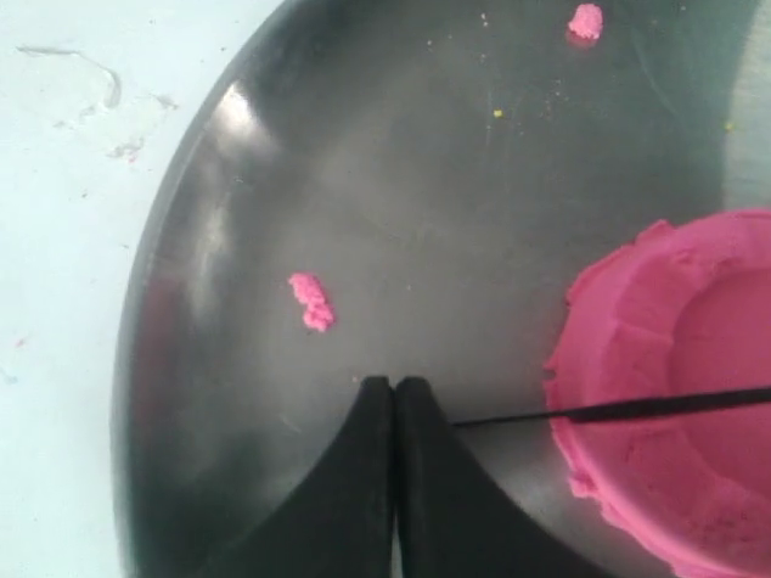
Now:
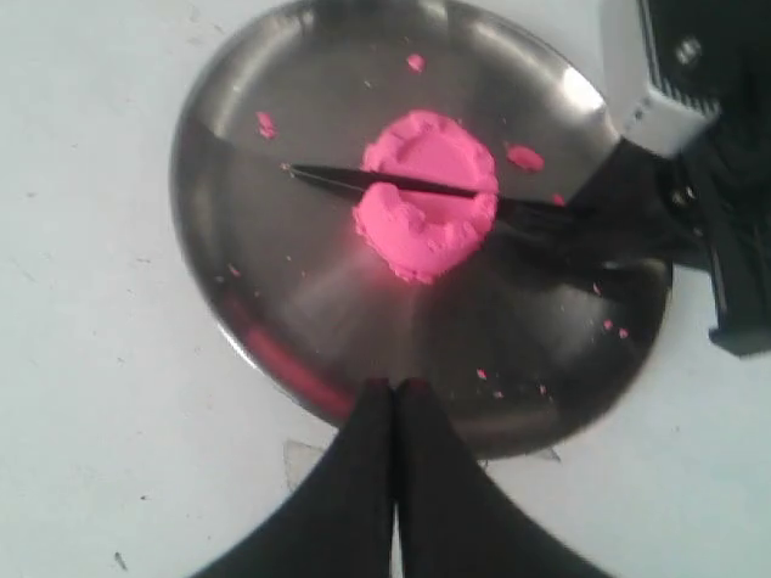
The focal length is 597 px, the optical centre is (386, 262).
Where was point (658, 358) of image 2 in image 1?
out of view
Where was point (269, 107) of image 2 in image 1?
[299, 247]
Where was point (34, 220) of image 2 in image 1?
out of view
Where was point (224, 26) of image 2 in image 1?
[161, 84]
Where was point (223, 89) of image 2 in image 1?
[191, 249]
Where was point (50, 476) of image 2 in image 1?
out of view
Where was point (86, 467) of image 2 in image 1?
out of view
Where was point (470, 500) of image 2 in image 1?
on the gripper
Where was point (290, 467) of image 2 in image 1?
out of view
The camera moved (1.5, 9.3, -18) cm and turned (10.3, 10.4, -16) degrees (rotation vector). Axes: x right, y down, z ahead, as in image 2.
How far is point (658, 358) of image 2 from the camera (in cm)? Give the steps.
Same point in image 1: out of view, so can't triangulate
Depth by eye ~ 31.4 cm
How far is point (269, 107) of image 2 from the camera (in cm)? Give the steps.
Same point in image 1: (299, 247)
Lens distortion: small
Corrected for the turn = (299, 247) rotated by (-10.3, -10.4, 16) degrees = (177, 315)
Disparity in y = 315 - 107 = 208 px
Pixels from centre = 315 - 262 = 53 px
Depth = (focal length * move down - pixels from centre * move ahead) / disparity = (597 * 9.3 - 53 * (-18)) / 208 = (5552.1 - (-954)) / 208 = 6506.1 / 208 = 31.3 cm
